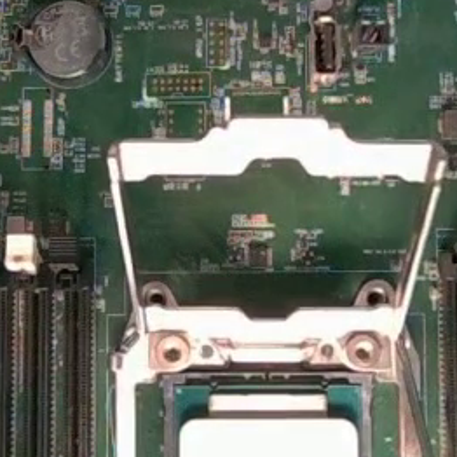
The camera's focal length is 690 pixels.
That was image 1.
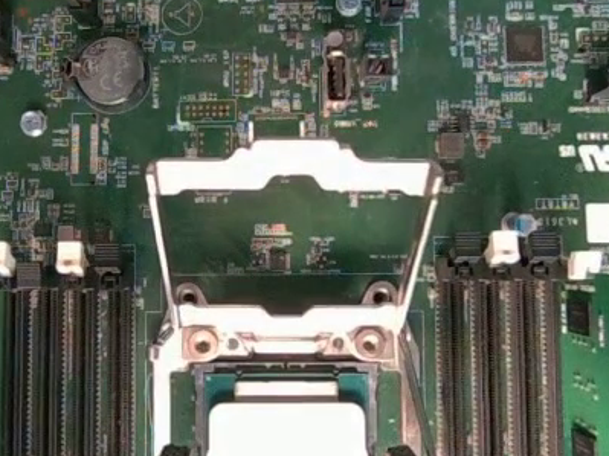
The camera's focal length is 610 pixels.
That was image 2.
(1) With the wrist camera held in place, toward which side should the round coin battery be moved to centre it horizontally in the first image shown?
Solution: Right.
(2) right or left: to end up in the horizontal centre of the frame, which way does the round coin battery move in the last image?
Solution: Right.
